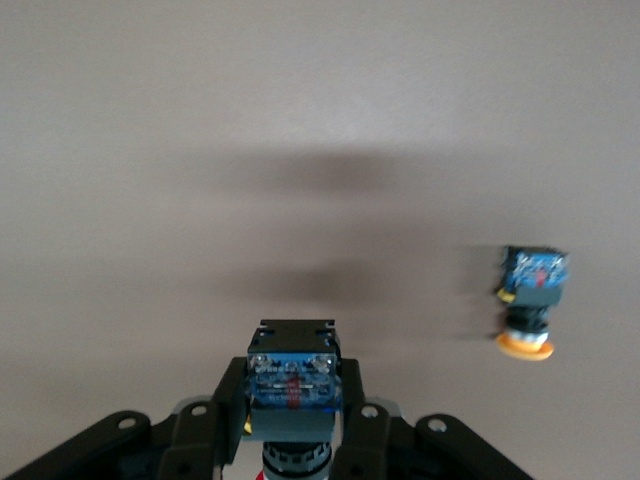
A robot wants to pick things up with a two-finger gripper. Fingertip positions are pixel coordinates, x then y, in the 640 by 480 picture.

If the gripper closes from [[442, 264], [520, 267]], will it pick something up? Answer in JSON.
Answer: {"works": false, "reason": "finger_hits_object"}

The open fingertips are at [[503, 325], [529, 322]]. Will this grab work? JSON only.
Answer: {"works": false, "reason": "too_narrow"}

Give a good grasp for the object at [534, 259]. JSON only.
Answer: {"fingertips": [[466, 285], [573, 302]]}

